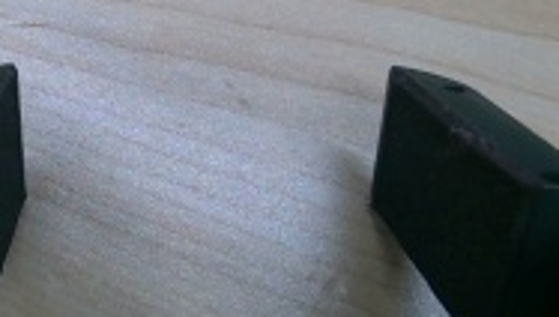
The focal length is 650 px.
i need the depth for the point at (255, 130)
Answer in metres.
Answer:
I'd say 0.113 m.
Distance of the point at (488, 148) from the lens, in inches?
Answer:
About 2.8 in from the camera.
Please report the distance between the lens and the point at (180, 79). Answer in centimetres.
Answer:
The depth is 11.4 cm.
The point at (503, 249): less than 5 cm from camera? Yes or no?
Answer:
No.
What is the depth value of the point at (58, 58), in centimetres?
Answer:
It's 11.1 cm away.
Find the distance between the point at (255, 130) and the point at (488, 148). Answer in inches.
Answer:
Somewhere around 1.9 in.
